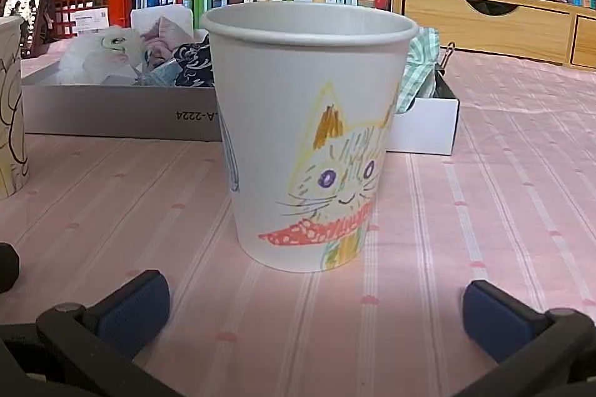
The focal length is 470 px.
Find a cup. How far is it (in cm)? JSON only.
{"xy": [306, 78], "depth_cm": 13.0}
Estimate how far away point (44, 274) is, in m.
0.155
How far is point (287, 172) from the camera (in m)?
0.149
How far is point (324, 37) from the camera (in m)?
0.123
